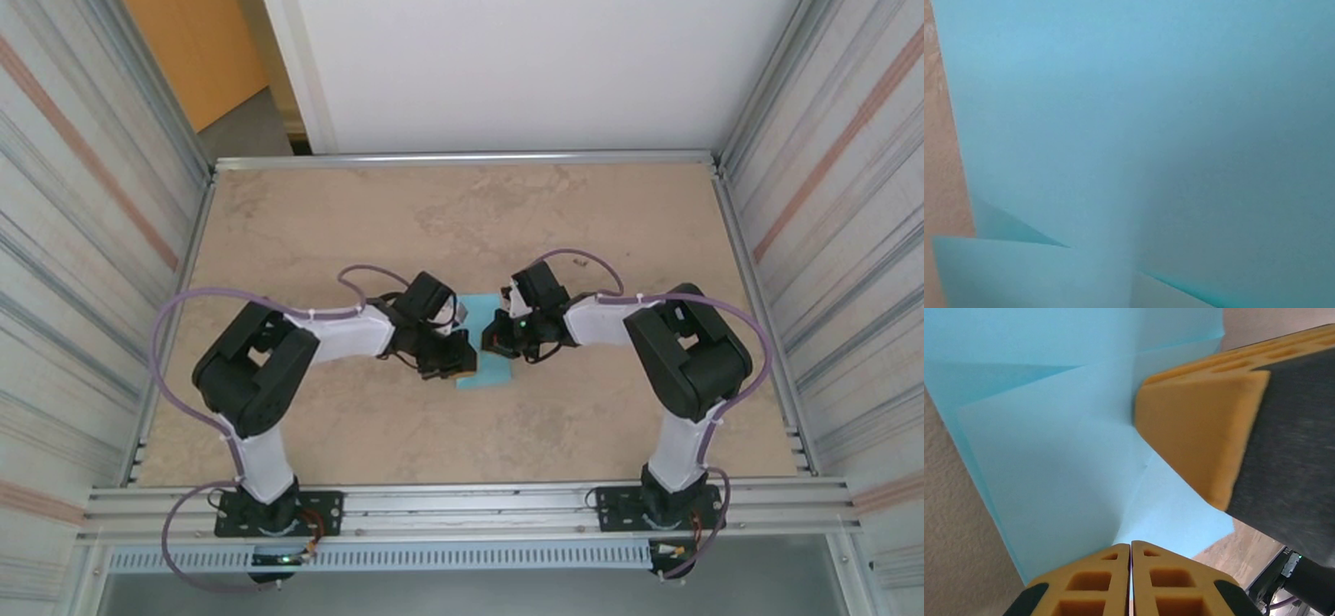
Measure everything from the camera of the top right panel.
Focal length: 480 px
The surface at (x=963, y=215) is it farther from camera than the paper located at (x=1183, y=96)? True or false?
True.

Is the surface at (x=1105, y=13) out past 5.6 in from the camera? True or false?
False.

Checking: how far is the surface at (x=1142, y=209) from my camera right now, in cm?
8.4 cm.

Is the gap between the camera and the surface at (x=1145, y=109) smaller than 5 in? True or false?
True.

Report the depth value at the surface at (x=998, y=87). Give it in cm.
10.4 cm.

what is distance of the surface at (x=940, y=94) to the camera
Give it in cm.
12.3 cm.

